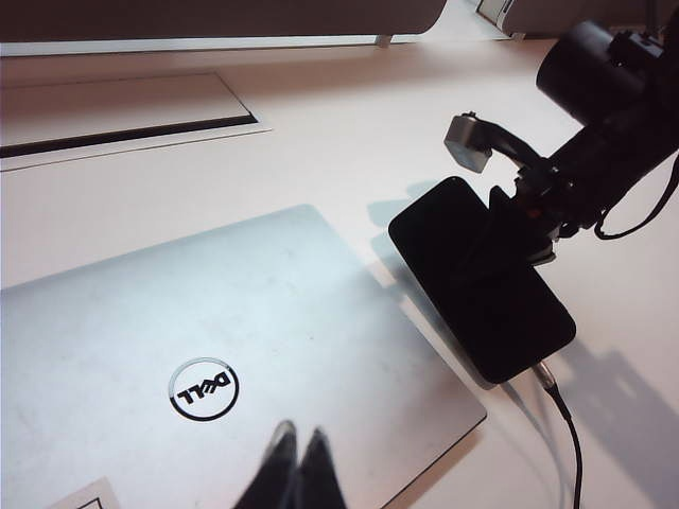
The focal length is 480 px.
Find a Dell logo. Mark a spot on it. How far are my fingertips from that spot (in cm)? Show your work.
Where the fingertips would meet: at (301, 448), depth ≈ 9.5 cm
Dell logo: at (204, 395), depth ≈ 28.5 cm
Ahead = object depth - fingertip depth = 28.5 - 9.5 = 19.0 cm
Right of the fingertips ≈ -7.6 cm
Down from the fingertips ≈ 4.4 cm
Total distance = √(ahead² + right² + down²) = √(19.0² + (-7.6)² + 4.4²) = 20.9 cm
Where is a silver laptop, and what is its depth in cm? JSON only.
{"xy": [156, 363], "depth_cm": 28.9}
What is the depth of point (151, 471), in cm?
25.0
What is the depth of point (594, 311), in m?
0.490
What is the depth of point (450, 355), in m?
0.389
